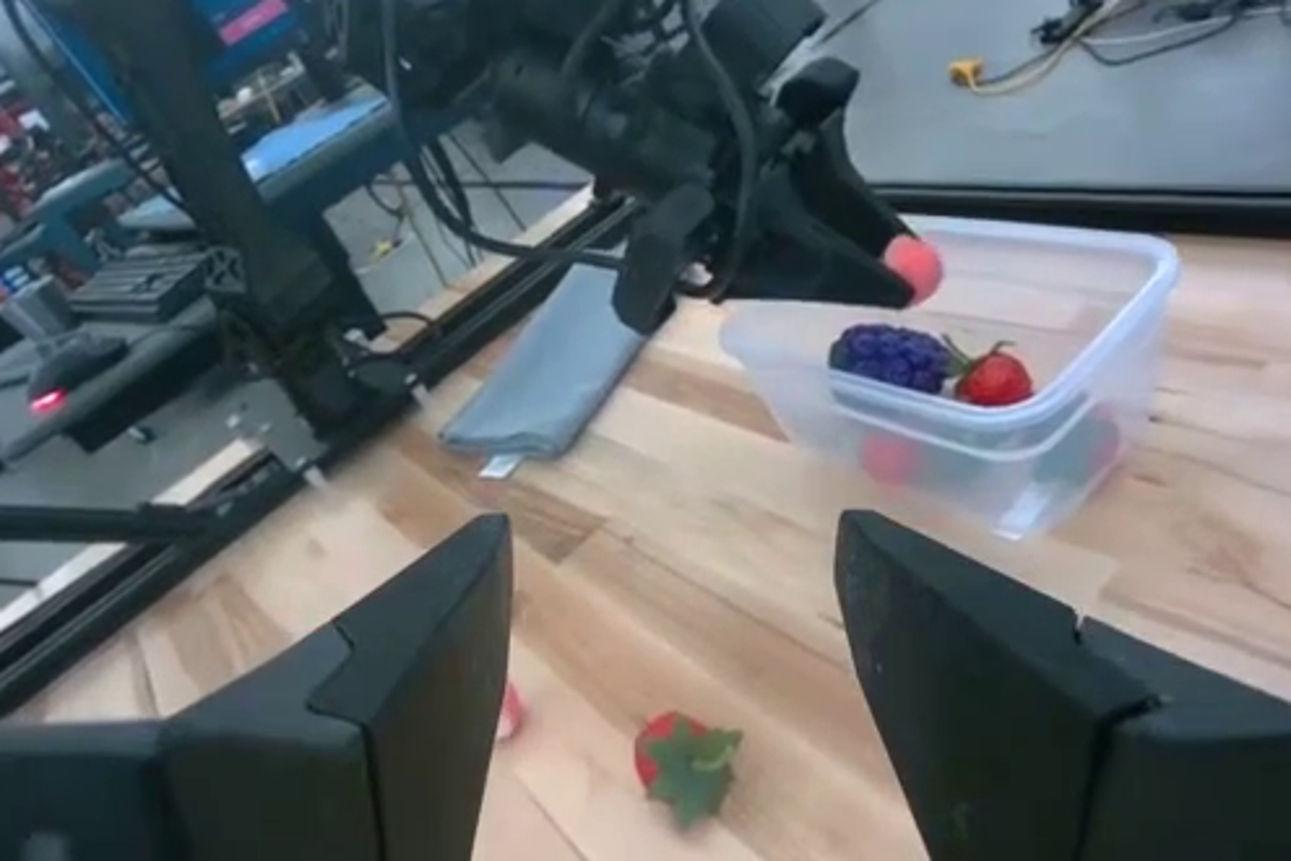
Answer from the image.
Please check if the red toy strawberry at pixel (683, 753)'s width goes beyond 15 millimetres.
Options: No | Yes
Yes

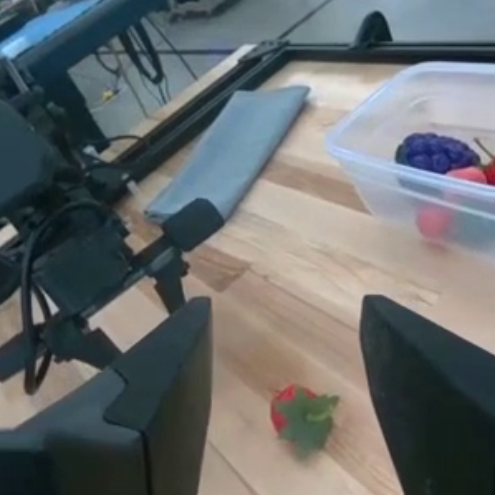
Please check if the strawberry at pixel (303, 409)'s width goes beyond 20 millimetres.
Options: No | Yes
Yes

